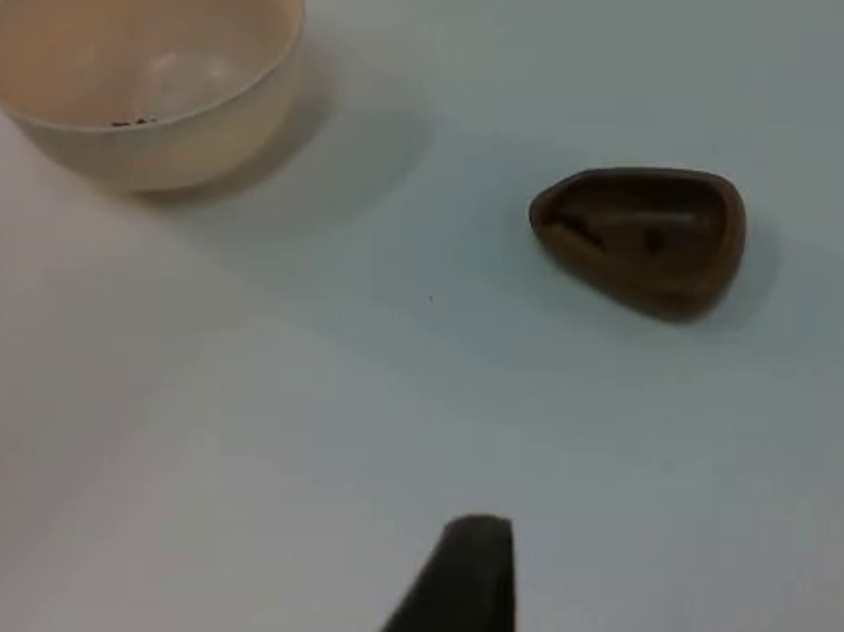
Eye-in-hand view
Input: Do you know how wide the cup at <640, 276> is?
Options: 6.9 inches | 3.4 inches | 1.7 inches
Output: 3.4 inches
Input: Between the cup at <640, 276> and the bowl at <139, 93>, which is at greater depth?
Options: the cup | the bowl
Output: the bowl
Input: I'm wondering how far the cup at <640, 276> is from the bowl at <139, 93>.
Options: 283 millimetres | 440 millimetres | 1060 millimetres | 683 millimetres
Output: 283 millimetres
